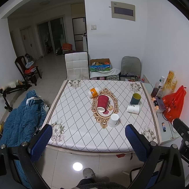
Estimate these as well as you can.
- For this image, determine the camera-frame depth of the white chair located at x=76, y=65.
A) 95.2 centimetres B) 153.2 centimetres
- B) 153.2 centimetres
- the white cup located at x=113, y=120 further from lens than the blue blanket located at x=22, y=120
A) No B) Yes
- A) No
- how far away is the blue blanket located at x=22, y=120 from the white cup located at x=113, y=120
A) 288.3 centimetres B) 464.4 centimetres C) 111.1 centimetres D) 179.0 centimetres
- C) 111.1 centimetres
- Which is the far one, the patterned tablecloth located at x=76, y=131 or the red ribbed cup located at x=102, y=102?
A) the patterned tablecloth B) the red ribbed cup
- B) the red ribbed cup
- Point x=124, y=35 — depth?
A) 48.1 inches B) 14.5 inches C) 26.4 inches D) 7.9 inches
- A) 48.1 inches
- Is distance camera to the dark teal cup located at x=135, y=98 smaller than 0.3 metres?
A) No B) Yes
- A) No
